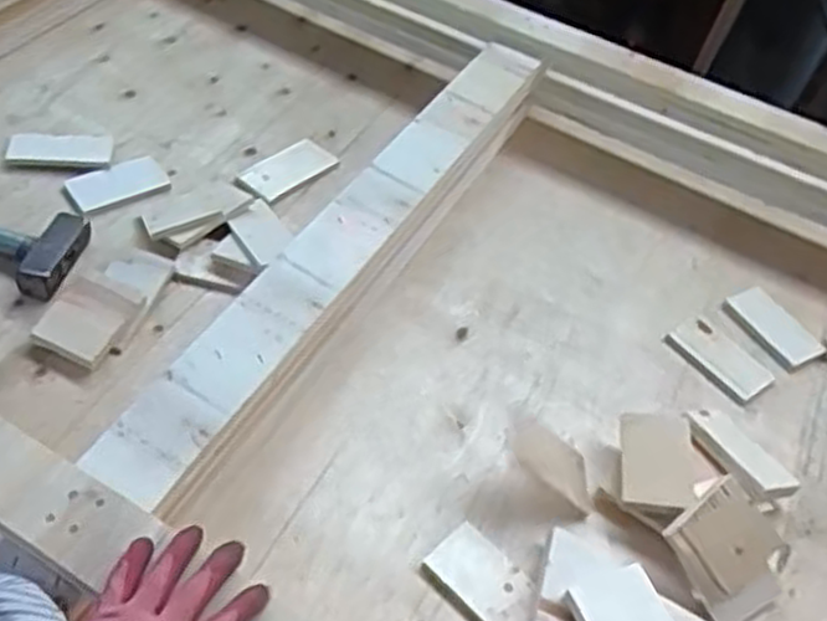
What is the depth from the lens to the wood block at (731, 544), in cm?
75.5
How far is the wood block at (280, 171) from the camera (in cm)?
114.0
